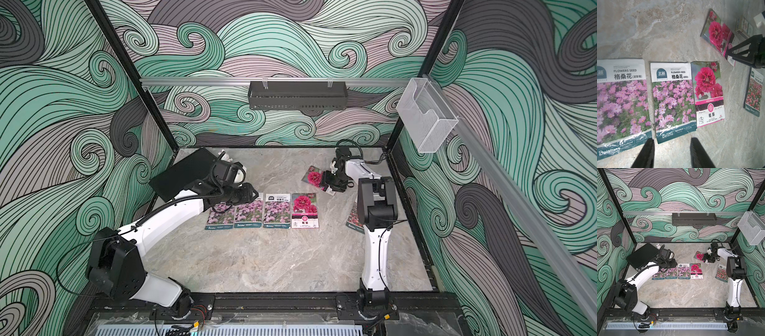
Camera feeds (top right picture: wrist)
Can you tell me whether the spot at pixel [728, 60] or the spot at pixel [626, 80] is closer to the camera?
spot at pixel [626, 80]

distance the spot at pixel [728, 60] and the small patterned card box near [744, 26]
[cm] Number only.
15.4

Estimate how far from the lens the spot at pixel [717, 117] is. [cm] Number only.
33.3

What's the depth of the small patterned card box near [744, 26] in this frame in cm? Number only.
41.6

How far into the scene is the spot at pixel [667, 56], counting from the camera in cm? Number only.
26.1

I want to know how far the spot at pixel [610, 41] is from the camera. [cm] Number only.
19.7

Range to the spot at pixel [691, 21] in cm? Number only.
30.7

